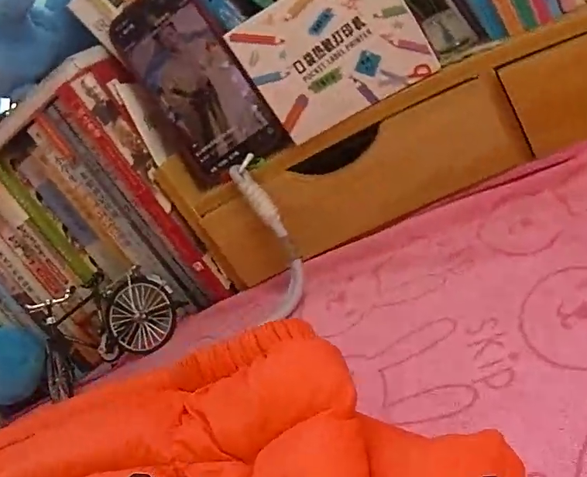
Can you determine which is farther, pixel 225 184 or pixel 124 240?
pixel 124 240

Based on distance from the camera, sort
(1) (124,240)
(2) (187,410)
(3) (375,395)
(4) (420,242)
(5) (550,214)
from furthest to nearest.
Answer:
(1) (124,240) → (4) (420,242) → (5) (550,214) → (3) (375,395) → (2) (187,410)

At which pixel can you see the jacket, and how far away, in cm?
(258, 473), 17.3 cm

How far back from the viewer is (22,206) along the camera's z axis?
0.51m

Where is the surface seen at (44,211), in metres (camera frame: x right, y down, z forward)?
(-0.237, -0.034, 0.519)

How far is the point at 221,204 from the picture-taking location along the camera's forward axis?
442 mm

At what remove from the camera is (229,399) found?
0.692ft

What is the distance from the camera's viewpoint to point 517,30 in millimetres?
366

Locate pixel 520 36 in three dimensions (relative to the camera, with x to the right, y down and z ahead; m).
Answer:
(0.150, -0.143, 0.358)

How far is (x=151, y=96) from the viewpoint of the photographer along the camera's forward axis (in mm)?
449

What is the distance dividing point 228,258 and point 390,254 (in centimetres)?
13.0

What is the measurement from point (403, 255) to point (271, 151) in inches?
5.06

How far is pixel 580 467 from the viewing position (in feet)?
0.58

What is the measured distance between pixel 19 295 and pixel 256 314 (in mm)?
273

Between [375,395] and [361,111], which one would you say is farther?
[361,111]

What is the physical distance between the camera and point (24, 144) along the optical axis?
1.595 feet

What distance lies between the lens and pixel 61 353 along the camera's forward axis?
0.53m

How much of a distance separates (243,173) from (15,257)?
0.867 feet
